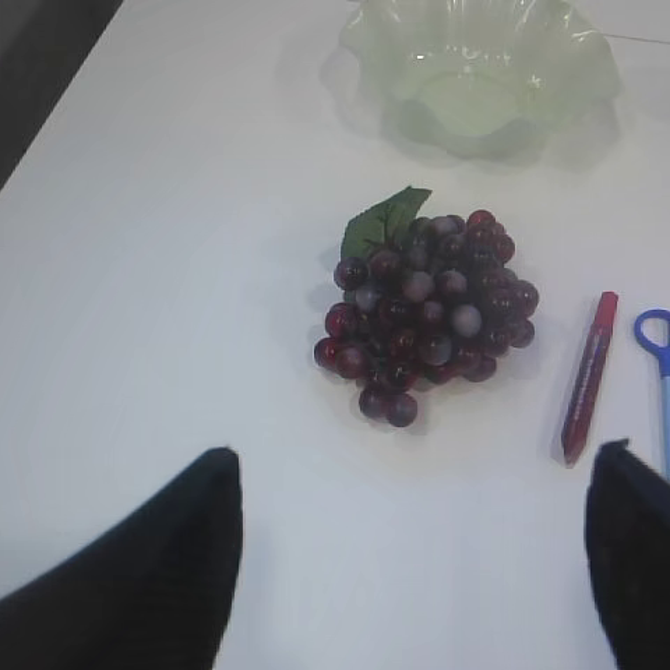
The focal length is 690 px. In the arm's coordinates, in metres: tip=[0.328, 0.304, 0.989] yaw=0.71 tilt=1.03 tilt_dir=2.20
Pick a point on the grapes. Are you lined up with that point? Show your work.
Grapes: pixel (427, 317)
Where the gripper would land, going straight down: below the image
Error right in the image ≈ 0.032 m
Error up in the image ≈ 0.174 m
Image right, in the arm's axes = (cos(yaw), sin(yaw)) = (cos(0.71), sin(0.71)) = (0.758, 0.652)
Image up, in the arm's axes = (-sin(yaw), cos(yaw)) = (-0.652, 0.758)
Move = error right × image right + error up × image up = 0.032 × (0.758, 0.652) + 0.174 × (-0.652, 0.758) = (-0.089, 0.153) m
Target = tip + move = (0.328, 0.304) + (-0.089, 0.153) = (0.239, 0.457) m
Length of the move = √((-0.089)² + 0.153²) = 0.177 m
Lined up (within 0.02 m)? 0.177 ≥ 0.02, so no
